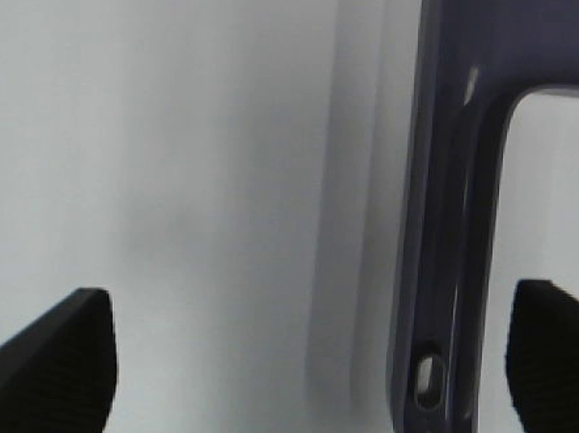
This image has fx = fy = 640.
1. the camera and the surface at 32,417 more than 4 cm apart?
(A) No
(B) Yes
B
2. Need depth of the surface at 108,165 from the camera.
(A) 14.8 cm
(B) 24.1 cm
B
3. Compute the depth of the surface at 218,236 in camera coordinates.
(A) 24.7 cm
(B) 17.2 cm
A
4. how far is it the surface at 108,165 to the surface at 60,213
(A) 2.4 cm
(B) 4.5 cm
A
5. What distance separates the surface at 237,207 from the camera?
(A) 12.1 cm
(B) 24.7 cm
B
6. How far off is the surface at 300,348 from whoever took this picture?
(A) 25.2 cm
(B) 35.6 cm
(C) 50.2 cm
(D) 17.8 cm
A
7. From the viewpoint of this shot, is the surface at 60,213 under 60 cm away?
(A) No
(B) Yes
B
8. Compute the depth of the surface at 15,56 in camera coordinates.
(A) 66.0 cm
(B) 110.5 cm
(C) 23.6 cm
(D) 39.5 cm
C
